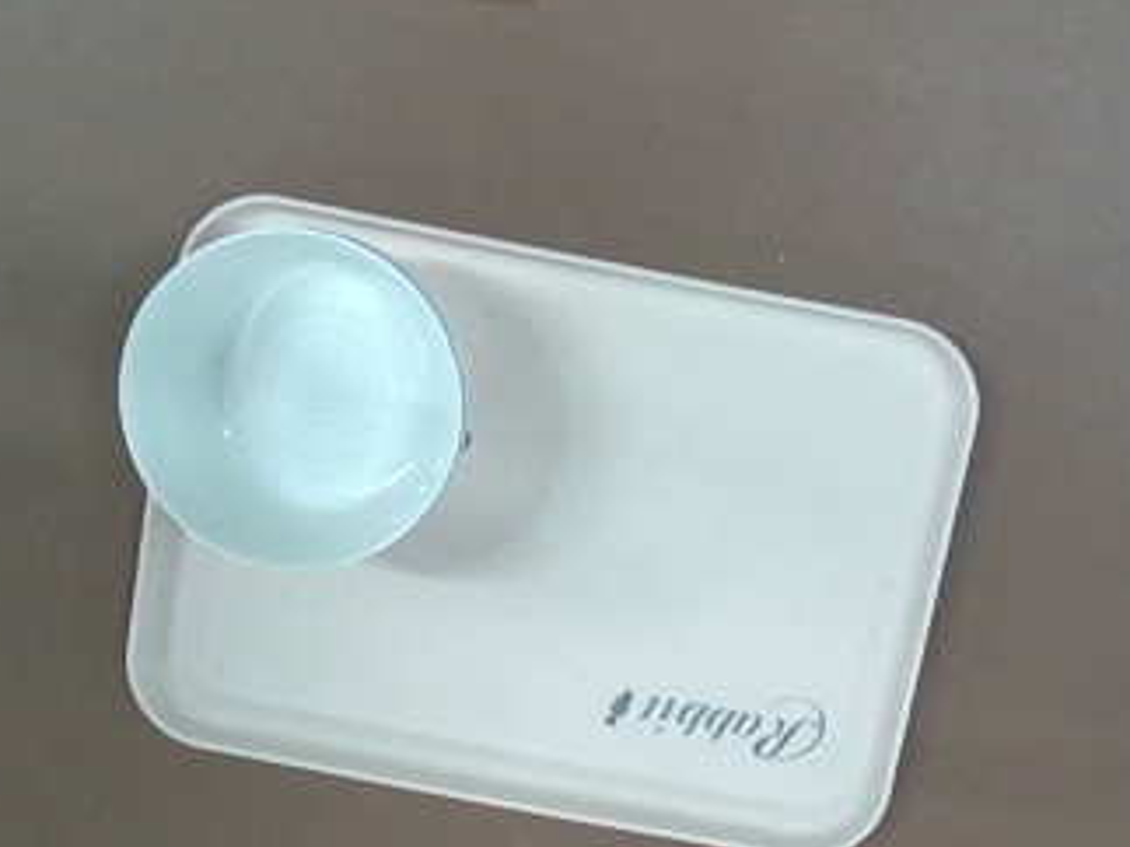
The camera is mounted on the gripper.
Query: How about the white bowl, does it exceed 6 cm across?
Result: yes
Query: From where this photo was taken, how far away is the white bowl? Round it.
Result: Approximately 51 cm.
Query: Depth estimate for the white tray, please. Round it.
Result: Looks like 54 cm.
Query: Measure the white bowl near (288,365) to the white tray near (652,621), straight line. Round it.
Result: Around 17 cm.
